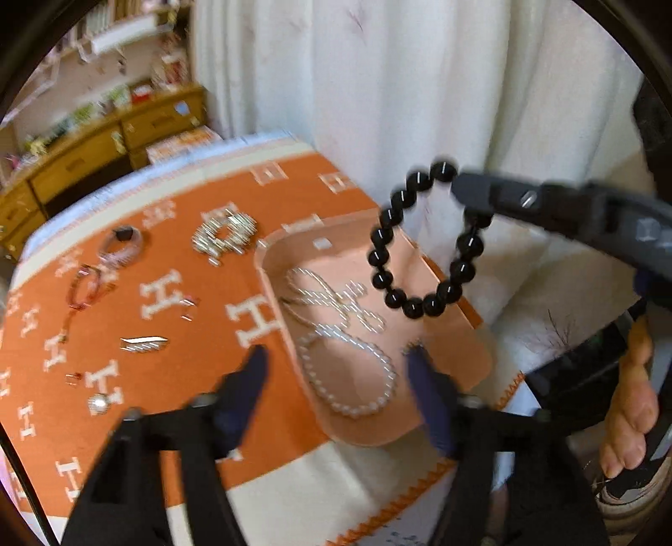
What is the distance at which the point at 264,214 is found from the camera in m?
0.298

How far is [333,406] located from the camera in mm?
171

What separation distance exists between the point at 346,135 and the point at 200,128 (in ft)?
2.596

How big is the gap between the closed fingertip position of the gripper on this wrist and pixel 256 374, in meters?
0.046

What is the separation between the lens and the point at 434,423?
7.4 cm

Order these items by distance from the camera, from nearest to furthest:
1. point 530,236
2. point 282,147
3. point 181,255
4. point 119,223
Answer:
point 530,236 → point 181,255 → point 119,223 → point 282,147

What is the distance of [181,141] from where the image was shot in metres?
0.668

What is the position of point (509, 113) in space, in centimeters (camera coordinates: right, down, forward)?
(14.0, -13.7, 13.6)

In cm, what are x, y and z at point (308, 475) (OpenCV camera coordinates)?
(-1.8, 13.2, 14.3)

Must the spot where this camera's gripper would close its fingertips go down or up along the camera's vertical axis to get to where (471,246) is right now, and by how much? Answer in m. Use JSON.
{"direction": "up", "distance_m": 0.053}

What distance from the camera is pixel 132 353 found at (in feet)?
0.576

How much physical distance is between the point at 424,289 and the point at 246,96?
27.23 inches

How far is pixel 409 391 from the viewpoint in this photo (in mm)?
186

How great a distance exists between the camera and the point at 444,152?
20.2cm

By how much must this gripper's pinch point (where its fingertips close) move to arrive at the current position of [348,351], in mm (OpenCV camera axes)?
(11, 19, 71)

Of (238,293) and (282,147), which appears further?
(282,147)

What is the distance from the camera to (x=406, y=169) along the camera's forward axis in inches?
11.79

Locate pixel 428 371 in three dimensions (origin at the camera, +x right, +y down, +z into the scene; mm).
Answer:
(36, 33, 91)

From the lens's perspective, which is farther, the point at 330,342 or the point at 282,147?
the point at 282,147

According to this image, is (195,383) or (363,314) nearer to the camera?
(195,383)

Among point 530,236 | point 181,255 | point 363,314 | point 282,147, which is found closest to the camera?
point 530,236

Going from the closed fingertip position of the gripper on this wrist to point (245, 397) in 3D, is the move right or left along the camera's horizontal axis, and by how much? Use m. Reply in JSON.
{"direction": "left", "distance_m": 0.032}

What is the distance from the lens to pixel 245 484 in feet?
0.434

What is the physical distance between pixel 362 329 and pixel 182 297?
6.75 inches

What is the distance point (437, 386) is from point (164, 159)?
85.2cm

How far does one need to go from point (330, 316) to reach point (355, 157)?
24.5cm

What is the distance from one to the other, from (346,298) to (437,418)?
6.40 inches
